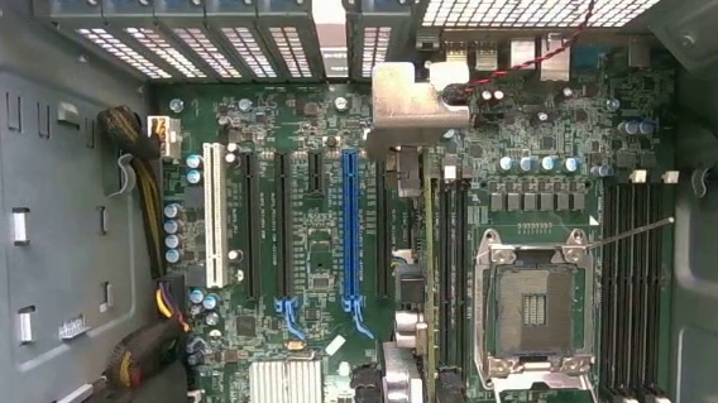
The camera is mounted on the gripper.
**Question:** Measure the width of the CPU socket seen at (532, 288) from the image. Use mm. Just the number.
**Answer:** 78

**Question:** Checking: how far is the motherboard seen at (307, 246) from the CPU socket seen at (532, 288) (mm)? Just the number.
**Answer:** 143

**Question:** Give me the depth of the CPU socket seen at (532, 288). Use mm. Just the number.
**Answer:** 313

